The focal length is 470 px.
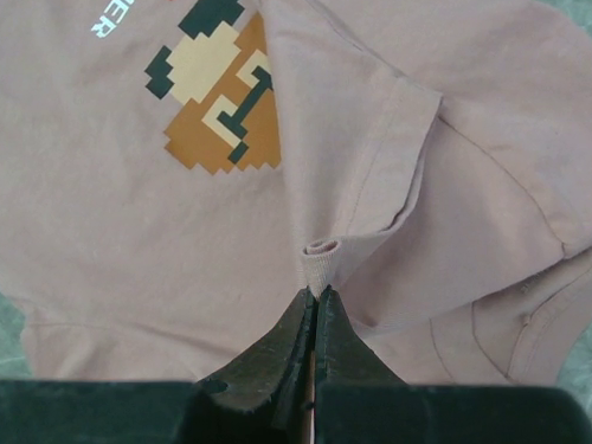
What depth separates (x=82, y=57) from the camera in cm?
30.9

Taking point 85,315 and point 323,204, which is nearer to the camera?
point 323,204

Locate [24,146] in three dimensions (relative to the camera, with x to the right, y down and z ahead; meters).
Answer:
(-0.175, -0.049, 0.316)

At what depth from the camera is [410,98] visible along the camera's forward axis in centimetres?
24.7

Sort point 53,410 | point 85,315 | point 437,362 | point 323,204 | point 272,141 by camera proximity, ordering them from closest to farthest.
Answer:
point 53,410 → point 323,204 → point 437,362 → point 272,141 → point 85,315

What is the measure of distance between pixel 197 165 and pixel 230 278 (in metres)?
0.072

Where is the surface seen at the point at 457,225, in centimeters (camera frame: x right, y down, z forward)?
(8.5, 0.2, 23.8)

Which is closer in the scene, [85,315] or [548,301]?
[548,301]

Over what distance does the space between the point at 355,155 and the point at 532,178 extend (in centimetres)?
9.4

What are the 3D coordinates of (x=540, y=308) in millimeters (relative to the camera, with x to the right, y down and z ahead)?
(136, 48, 246)

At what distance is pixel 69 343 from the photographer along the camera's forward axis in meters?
0.306

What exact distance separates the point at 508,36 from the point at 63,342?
0.322 metres

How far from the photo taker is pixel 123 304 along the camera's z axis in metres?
0.299

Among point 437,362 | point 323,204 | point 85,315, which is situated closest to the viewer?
point 323,204

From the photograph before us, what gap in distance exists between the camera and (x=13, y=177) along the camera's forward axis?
31.7 cm

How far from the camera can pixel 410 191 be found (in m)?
0.238

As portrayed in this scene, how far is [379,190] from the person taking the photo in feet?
0.773

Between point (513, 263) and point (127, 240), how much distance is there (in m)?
0.227

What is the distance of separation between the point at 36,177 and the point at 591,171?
331 millimetres

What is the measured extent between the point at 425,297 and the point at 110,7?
261mm

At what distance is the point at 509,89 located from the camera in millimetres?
245

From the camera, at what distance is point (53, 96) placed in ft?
1.026

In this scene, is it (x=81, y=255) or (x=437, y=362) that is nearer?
(x=437, y=362)
